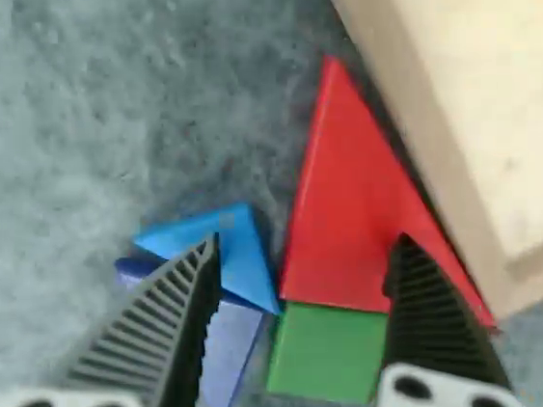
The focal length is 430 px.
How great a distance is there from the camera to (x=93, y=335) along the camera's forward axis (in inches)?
3.42

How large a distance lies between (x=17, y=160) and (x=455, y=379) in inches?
4.79

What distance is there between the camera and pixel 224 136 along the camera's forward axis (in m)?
0.12

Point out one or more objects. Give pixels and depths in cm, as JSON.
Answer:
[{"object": "red triangle", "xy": [351, 217], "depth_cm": 12.2}, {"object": "blue triangle", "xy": [244, 257], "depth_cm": 12.6}, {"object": "green square", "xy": [328, 351], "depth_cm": 13.7}]

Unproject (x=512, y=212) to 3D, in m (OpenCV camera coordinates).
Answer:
(0.068, 0.003, 0.124)

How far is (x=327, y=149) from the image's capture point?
0.377 ft

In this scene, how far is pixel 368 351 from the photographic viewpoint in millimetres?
137

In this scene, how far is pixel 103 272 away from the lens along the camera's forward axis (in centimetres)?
13.5

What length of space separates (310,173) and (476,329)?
0.176 feet

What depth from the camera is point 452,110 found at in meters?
0.11

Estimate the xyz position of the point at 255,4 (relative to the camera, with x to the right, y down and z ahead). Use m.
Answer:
(-0.004, -0.049, 0.107)

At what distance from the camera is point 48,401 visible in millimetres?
70

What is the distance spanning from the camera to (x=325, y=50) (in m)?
0.11

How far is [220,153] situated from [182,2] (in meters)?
0.04

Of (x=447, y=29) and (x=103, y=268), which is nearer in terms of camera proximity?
(x=447, y=29)

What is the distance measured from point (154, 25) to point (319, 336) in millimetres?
100

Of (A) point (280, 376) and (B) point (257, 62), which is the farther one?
(A) point (280, 376)

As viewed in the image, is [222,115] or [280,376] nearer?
[222,115]
